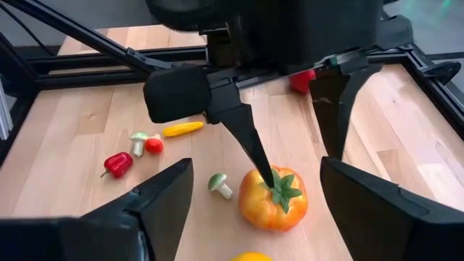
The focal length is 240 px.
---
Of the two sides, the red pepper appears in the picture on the left.
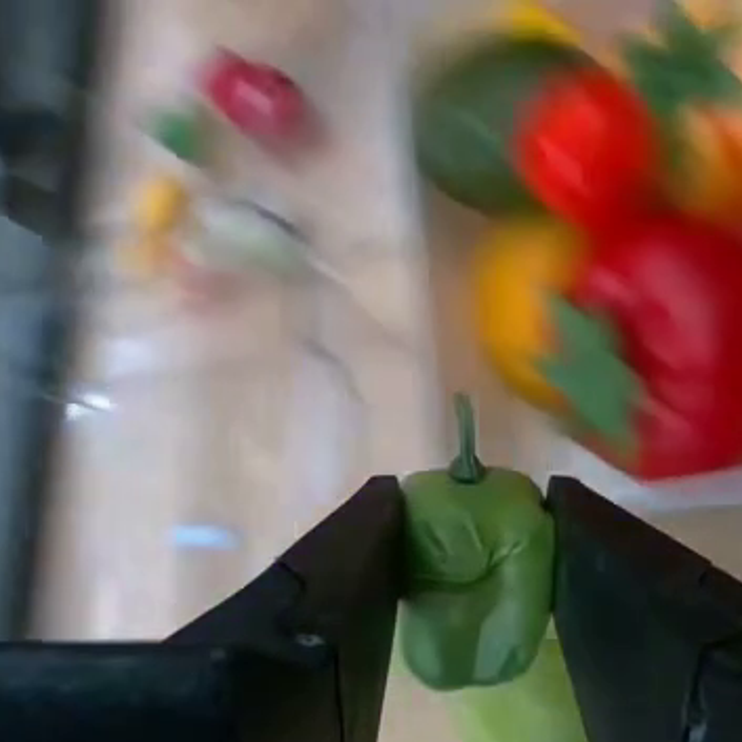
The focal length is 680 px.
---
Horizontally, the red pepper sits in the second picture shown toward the right.
